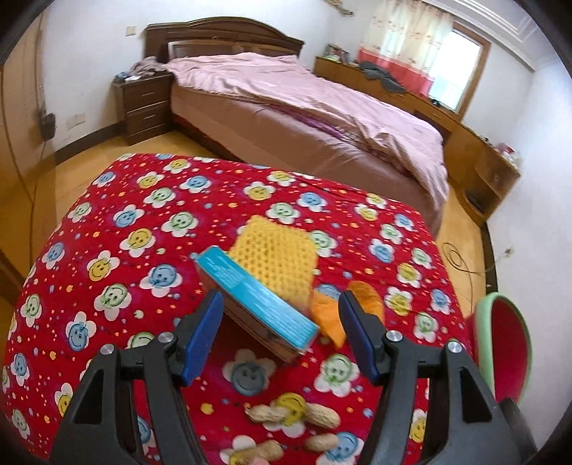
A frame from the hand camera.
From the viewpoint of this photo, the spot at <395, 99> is 2277 mm away.
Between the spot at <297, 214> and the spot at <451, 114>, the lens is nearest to the spot at <297, 214>.
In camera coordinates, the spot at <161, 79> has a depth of 1105 mm.
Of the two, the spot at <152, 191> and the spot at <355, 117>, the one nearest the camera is the spot at <152, 191>.
